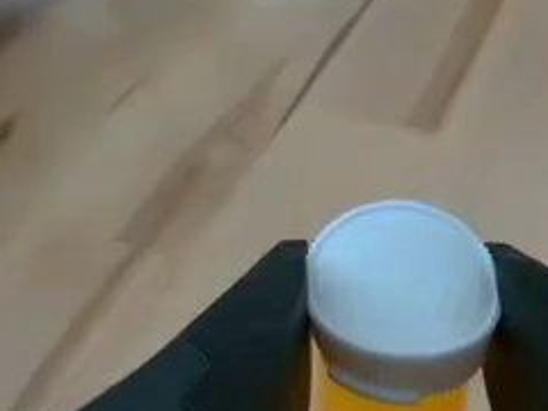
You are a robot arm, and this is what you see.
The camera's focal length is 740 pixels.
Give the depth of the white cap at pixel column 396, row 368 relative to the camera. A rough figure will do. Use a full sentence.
Measured from the camera, the white cap at pixel column 396, row 368 is 0.09 meters away.
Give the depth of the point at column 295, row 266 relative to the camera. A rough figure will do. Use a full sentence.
Measured from the camera, the point at column 295, row 266 is 0.10 meters away.
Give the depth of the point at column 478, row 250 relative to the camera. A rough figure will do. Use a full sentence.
Measured from the camera, the point at column 478, row 250 is 0.09 meters away.
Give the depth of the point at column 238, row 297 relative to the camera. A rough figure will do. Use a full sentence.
Measured from the camera, the point at column 238, row 297 is 0.09 meters away.
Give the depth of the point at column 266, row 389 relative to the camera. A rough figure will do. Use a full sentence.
Measured from the camera, the point at column 266, row 389 is 0.07 meters away.
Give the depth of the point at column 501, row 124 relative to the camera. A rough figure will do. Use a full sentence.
Measured from the camera, the point at column 501, row 124 is 0.20 meters away.
